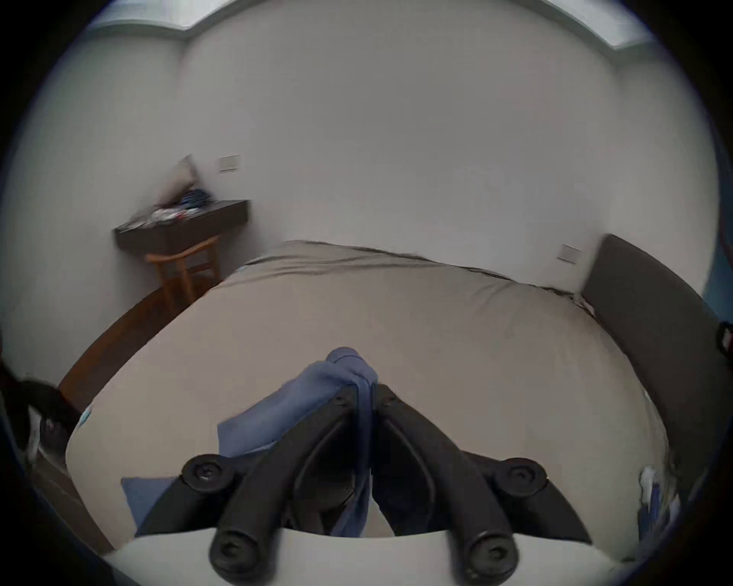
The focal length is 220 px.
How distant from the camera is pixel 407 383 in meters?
0.48

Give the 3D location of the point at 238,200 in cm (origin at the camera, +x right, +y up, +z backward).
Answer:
(-78.1, 56.7, -109.5)

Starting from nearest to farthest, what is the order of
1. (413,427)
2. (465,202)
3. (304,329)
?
(413,427) < (304,329) < (465,202)

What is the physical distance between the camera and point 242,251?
127.7 cm

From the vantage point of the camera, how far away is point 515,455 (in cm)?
31.1

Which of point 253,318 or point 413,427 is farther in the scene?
point 253,318

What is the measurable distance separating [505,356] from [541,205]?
904mm

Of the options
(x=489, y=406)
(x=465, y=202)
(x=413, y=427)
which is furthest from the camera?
(x=465, y=202)

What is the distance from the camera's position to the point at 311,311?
2.198 feet

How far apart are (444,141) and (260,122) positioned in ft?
3.16

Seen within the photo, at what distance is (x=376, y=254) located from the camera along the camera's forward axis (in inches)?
44.29

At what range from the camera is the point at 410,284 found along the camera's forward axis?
89.6 centimetres

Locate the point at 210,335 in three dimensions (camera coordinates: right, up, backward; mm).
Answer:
(-449, -119, -515)

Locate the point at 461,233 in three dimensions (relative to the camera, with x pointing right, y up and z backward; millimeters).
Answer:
(497, 316, -1041)

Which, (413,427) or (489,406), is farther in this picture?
(489,406)

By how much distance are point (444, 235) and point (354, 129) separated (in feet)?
2.31

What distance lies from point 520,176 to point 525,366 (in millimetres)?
921

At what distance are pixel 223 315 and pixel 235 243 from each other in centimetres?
87.9

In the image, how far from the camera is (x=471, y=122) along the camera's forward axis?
73.8cm

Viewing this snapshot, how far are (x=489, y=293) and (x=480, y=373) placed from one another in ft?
1.75

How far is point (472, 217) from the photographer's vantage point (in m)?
0.99

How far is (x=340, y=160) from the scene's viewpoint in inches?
36.74

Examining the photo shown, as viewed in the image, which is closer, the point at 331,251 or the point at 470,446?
the point at 470,446
